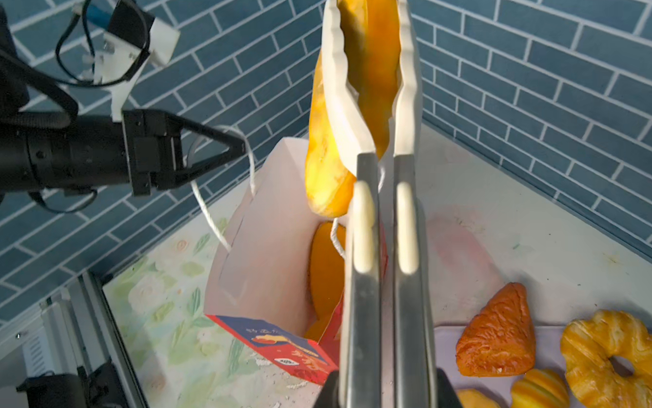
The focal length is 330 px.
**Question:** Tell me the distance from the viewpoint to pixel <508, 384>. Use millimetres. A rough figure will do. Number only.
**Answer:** 434

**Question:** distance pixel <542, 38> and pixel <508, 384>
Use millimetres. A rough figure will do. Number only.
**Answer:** 468

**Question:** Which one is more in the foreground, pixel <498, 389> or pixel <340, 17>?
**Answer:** pixel <340, 17>

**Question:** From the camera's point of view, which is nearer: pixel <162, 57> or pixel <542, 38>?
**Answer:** pixel <162, 57>

